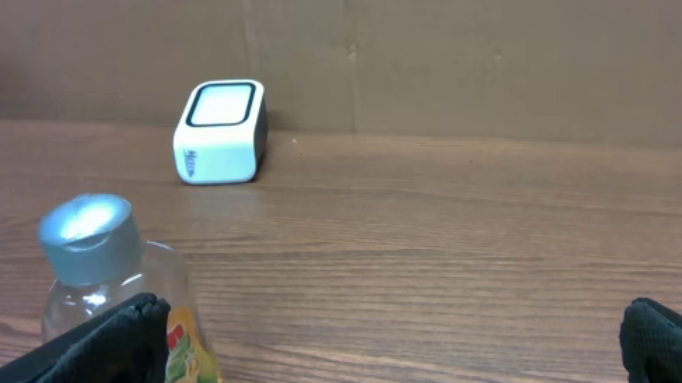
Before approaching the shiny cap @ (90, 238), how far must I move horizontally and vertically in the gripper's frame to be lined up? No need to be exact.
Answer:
Left 122 mm, down 31 mm.
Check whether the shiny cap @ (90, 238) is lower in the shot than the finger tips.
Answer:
No.
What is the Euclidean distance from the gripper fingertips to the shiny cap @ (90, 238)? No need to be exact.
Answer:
144 mm.
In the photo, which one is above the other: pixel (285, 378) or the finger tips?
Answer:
The finger tips.
